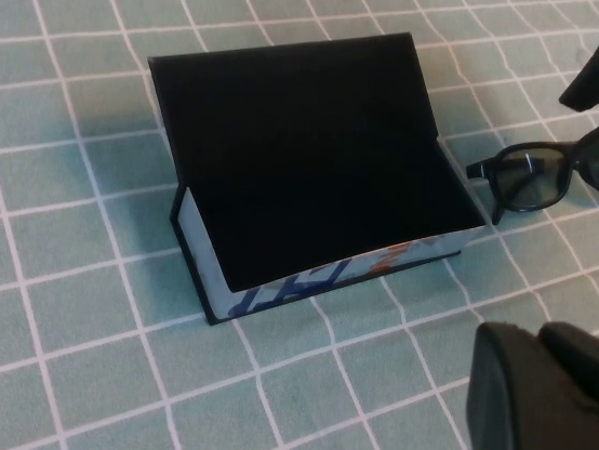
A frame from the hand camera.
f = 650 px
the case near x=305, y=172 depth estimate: 0.352 m
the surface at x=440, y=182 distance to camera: 0.379 m
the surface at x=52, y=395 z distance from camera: 0.298 m
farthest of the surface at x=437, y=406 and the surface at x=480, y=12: the surface at x=480, y=12
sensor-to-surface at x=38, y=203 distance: 0.344 m
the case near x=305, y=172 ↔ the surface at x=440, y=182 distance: 0.083 m
